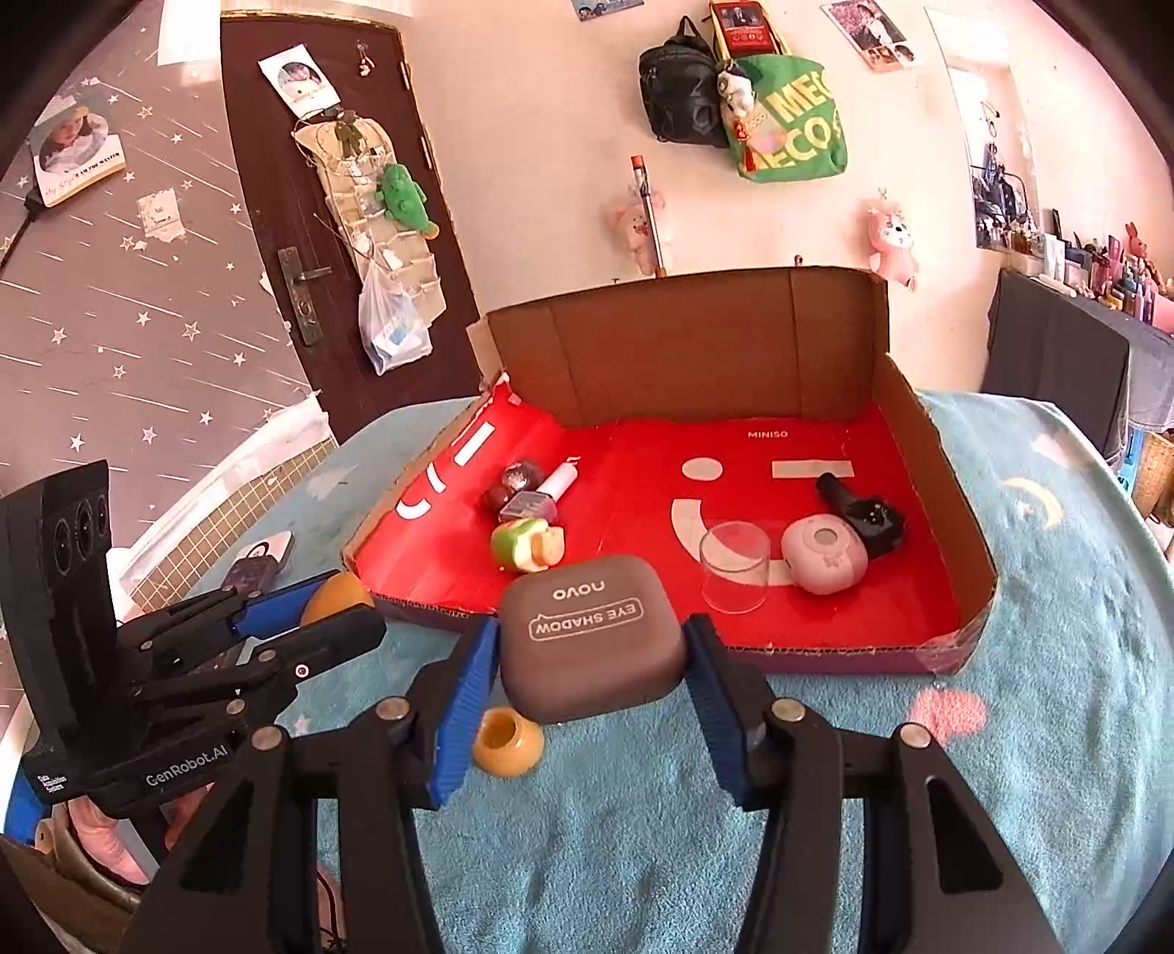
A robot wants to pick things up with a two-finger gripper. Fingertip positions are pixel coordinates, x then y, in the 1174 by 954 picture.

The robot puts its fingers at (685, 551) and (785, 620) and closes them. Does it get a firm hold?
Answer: Yes

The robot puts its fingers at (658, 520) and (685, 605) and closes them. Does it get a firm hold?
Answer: No

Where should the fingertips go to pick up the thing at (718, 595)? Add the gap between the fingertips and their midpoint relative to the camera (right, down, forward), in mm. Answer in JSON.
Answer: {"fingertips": [[683, 582], [787, 579]], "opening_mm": 60, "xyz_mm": [83, 40, 242]}

